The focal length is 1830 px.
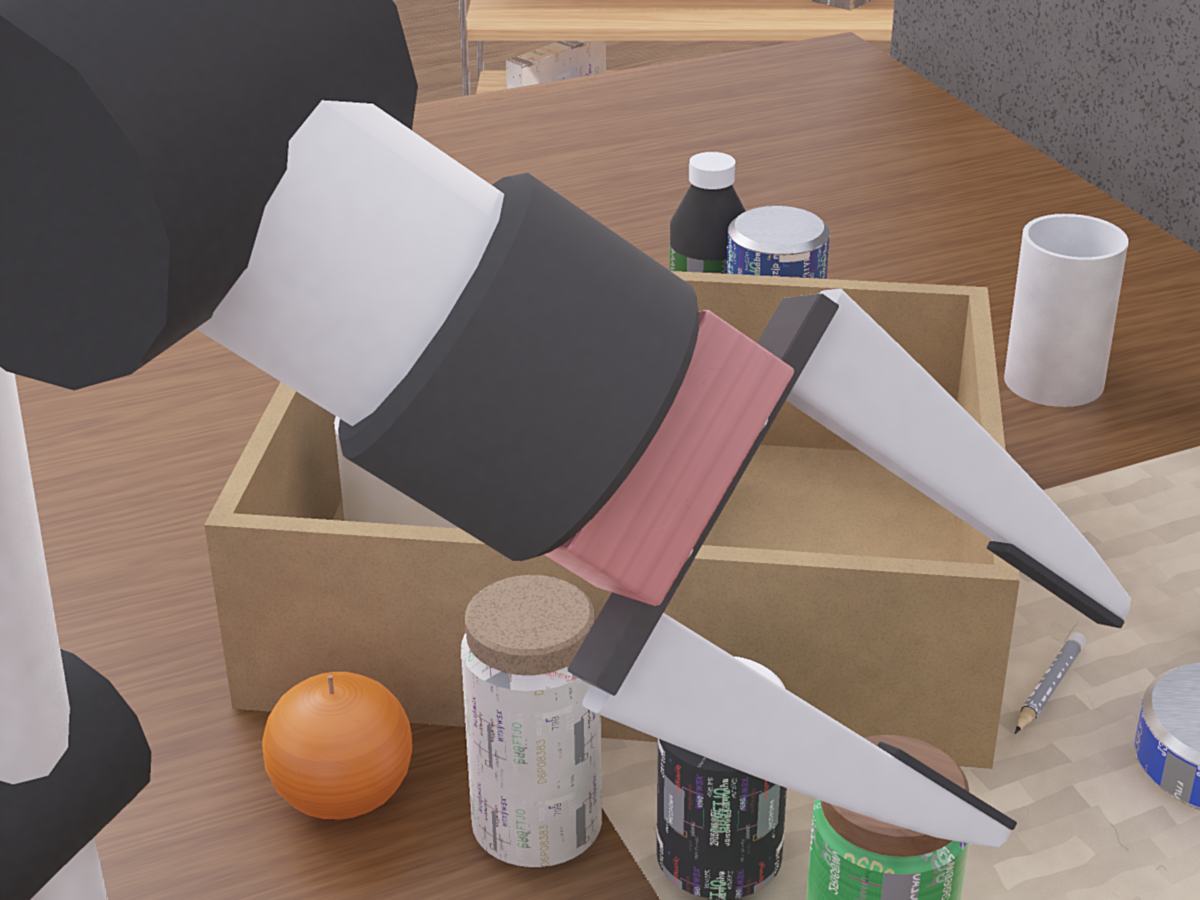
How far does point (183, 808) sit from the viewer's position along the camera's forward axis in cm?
91.5

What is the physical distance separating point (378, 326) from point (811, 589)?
21.35 inches

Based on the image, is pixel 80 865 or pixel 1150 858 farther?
pixel 1150 858

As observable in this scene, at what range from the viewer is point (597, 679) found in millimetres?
408

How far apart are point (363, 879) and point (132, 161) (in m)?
0.602

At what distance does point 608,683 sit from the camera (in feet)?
1.341

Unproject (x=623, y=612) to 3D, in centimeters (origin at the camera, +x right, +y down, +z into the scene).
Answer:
(0.5, 3.7, 41.7)

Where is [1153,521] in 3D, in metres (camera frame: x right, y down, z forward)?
(0.338, 0.044, 1.117)

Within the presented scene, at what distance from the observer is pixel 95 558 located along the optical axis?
43.05 inches

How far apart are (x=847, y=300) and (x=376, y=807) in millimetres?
538

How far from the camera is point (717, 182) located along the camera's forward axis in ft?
3.956

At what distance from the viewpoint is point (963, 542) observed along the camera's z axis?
1049 mm

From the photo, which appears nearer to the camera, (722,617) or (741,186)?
(722,617)

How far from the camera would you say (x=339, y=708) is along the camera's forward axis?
0.877 metres

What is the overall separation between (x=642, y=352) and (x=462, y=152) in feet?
4.073

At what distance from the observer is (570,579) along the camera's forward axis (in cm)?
90.2

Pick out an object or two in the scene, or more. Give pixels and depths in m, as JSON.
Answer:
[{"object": "mug", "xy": [1065, 309], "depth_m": 1.192}, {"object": "pen", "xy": [1050, 680], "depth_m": 0.978}]

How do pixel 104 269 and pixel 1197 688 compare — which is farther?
pixel 1197 688
